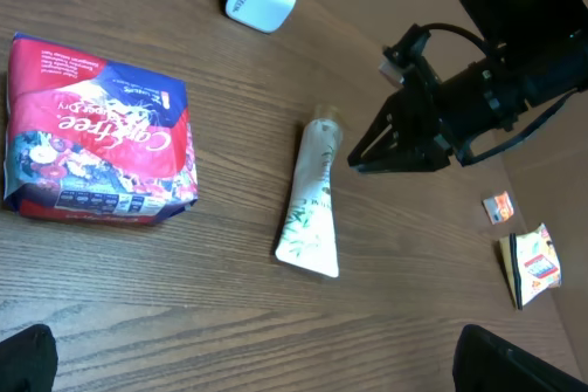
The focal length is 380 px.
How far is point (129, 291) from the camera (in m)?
0.30
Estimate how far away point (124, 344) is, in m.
0.28
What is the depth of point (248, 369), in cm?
33.3
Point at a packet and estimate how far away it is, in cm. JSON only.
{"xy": [99, 151], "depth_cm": 25.8}
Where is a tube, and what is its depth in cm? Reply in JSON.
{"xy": [308, 250], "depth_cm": 40.0}
